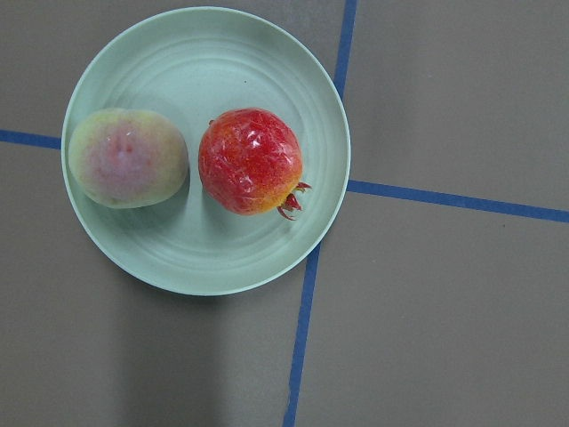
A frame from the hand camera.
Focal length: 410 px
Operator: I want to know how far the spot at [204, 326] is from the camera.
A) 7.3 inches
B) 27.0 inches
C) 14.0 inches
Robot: C) 14.0 inches
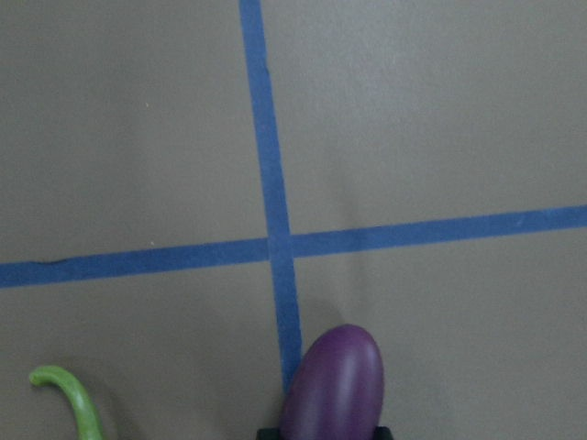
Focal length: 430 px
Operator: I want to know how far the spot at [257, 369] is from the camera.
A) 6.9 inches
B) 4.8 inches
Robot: A) 6.9 inches
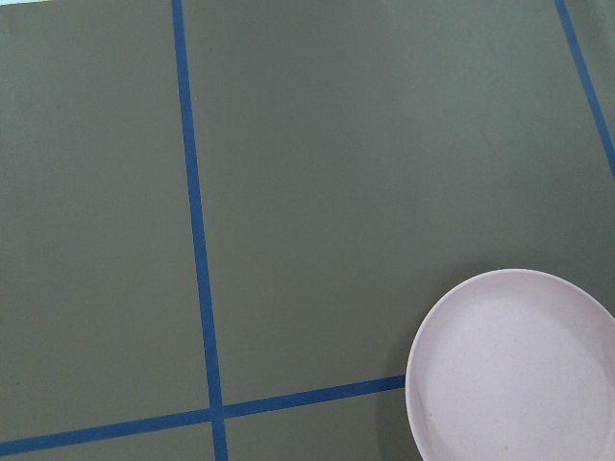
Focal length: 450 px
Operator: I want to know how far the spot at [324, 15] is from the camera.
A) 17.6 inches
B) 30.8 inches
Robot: A) 17.6 inches
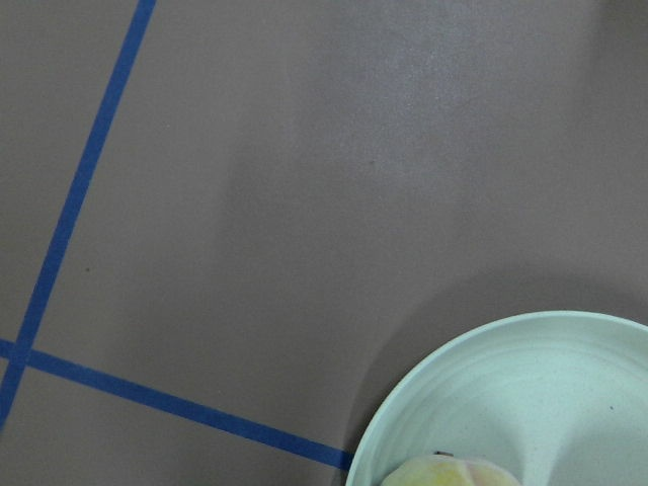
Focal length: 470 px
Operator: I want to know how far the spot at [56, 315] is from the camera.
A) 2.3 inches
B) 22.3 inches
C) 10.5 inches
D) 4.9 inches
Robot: C) 10.5 inches
